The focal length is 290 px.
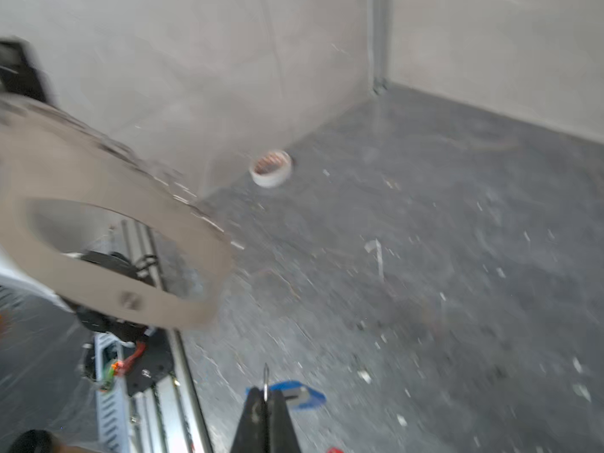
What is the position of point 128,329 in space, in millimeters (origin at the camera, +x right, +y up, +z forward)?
(-261, -145, 395)

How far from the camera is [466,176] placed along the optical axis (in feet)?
1.709

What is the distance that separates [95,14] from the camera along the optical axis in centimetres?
46.3

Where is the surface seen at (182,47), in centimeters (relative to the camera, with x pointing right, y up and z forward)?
(-24.1, 33.1, 55.7)

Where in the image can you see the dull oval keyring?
(75, 158)

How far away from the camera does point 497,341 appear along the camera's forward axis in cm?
34.6

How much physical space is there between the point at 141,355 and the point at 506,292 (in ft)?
1.631

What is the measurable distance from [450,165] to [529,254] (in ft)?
0.643

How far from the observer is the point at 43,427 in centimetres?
35.5

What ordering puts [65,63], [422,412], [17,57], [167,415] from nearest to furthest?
[17,57] → [422,412] → [167,415] → [65,63]

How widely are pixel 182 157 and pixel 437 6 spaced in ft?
2.041

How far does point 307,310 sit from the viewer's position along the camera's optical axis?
41.0 cm

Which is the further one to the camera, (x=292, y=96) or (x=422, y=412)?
(x=292, y=96)

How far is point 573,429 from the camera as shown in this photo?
28.8 centimetres

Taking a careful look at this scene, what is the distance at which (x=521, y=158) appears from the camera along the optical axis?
0.524m

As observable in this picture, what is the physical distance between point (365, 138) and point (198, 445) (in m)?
0.598

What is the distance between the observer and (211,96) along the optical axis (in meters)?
0.632

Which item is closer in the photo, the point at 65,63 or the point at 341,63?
the point at 65,63
